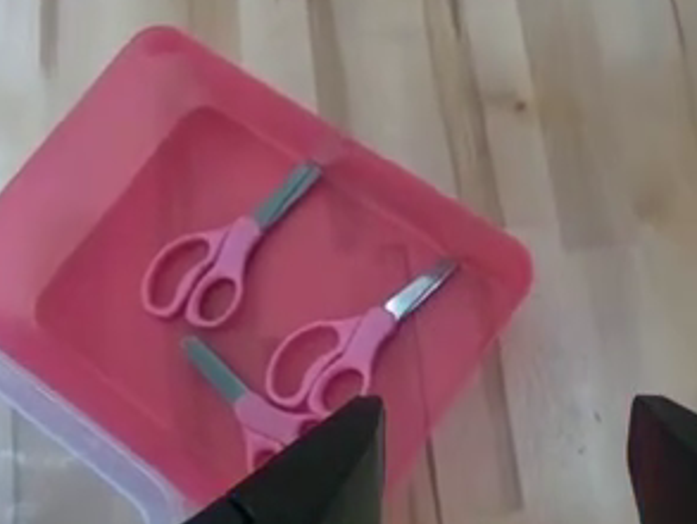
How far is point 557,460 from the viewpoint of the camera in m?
0.393

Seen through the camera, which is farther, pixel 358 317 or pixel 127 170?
pixel 127 170

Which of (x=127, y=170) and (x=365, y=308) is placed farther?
(x=127, y=170)

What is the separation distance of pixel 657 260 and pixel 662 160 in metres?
0.061

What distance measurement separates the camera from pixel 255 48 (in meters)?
0.497

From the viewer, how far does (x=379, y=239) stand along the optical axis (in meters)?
0.443

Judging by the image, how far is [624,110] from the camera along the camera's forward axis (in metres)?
0.443

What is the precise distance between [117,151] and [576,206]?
0.876 ft

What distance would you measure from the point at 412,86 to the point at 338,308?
0.144 meters

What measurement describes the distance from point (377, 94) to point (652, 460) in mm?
402

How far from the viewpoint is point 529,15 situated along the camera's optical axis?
472mm

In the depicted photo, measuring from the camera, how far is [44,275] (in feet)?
1.542

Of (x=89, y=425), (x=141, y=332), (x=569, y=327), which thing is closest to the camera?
(x=89, y=425)

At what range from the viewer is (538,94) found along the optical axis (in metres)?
0.456

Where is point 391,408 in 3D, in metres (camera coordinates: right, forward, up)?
(0.024, 0.414, -0.079)

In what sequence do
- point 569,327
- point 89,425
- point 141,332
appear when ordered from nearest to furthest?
point 89,425, point 569,327, point 141,332

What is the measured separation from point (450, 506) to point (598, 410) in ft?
0.305

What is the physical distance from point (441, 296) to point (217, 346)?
0.419ft

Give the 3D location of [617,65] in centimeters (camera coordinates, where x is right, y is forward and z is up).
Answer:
(16.2, 45.2, 11.8)

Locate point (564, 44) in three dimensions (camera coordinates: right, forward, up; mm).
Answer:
(133, 462, 133)

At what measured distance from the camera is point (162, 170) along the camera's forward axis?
48.1 cm

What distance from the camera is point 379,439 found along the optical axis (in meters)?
0.095
